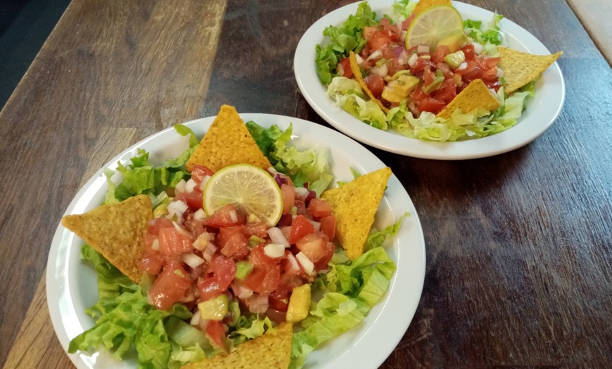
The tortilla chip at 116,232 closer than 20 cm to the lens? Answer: No.
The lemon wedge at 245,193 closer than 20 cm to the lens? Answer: No.
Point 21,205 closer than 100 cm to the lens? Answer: Yes.
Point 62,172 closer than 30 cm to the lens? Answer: No.
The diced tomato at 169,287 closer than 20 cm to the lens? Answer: No.
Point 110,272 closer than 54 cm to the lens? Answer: Yes.
